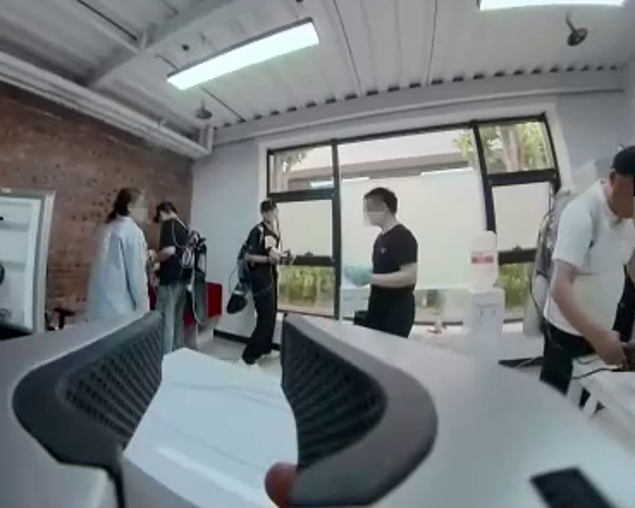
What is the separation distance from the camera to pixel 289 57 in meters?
1.907

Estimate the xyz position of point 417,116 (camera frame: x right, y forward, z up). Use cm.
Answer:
(120.0, 273.2, 144.7)

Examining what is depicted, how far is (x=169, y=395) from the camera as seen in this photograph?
0.356 meters

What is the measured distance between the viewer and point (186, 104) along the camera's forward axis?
242.9cm

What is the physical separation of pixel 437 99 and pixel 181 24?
262.2cm

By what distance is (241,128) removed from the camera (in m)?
3.105

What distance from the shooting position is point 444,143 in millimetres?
2952

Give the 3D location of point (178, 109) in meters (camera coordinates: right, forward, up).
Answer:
(-1.633, 2.513, 1.748)

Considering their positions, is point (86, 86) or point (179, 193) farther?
point (179, 193)

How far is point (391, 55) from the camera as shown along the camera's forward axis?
201.0 centimetres

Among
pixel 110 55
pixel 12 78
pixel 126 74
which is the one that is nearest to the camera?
pixel 12 78

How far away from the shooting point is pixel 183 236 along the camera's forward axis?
2161mm

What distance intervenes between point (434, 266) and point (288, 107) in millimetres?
2517

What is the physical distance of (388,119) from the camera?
9.218 feet

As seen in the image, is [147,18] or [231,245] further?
[231,245]

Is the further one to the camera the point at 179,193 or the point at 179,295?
the point at 179,193

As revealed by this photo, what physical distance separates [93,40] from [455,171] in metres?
3.913

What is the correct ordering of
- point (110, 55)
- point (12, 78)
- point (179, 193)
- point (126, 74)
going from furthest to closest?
1. point (179, 193)
2. point (126, 74)
3. point (110, 55)
4. point (12, 78)

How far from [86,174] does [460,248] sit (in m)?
4.102

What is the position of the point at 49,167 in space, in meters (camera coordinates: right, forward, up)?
(-2.358, 1.420, 0.656)

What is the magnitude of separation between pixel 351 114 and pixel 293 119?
2.354 ft

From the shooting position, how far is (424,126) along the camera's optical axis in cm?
297.0

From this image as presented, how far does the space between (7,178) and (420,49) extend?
3822 millimetres
